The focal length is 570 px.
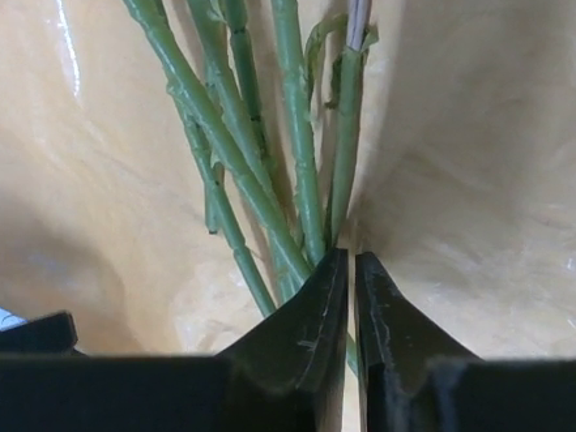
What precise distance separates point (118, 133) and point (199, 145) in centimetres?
3.2

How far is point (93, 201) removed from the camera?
0.204 m

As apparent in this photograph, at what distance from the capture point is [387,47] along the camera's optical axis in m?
0.118

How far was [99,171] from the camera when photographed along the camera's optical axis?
19.2 cm

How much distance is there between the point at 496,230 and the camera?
129mm

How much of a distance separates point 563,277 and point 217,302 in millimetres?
118

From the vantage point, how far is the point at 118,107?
0.172m

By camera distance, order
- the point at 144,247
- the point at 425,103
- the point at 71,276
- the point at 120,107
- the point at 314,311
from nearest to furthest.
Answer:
1. the point at 314,311
2. the point at 425,103
3. the point at 120,107
4. the point at 144,247
5. the point at 71,276

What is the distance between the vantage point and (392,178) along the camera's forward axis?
0.447 ft

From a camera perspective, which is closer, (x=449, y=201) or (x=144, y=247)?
(x=449, y=201)

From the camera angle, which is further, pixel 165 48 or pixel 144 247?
pixel 144 247

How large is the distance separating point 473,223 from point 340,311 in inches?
1.96

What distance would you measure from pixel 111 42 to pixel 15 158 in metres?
0.084

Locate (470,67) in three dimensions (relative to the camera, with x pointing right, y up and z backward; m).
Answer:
(0.037, 0.030, -0.110)

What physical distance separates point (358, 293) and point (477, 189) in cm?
4.0

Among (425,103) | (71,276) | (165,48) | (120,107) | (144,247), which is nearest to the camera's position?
(425,103)

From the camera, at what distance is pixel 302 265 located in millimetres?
156

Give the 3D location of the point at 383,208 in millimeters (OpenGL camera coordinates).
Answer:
(25, 2, -143)

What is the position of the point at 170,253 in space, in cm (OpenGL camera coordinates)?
(-4.0, -1.3, -20.0)

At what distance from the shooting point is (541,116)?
0.108 meters

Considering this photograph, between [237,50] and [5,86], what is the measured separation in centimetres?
10.0

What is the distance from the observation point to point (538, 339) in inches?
5.50

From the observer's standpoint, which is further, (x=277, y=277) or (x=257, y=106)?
(x=277, y=277)
